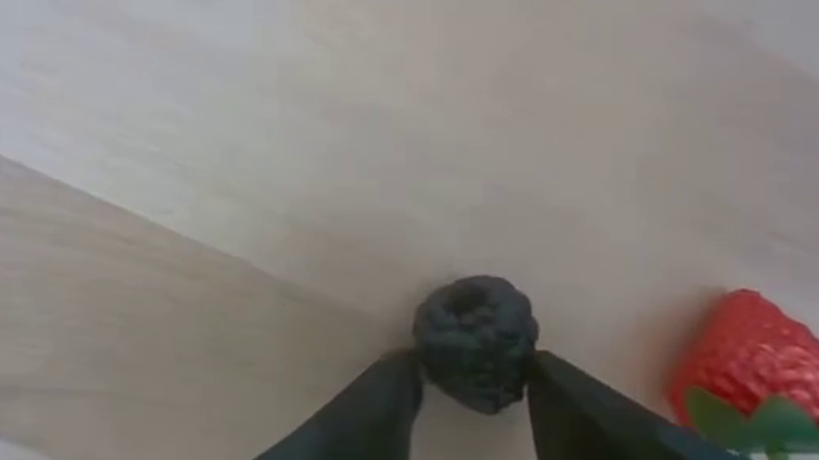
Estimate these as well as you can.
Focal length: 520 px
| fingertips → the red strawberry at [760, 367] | 5.3 centimetres |
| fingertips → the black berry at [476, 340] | 1.9 centimetres |
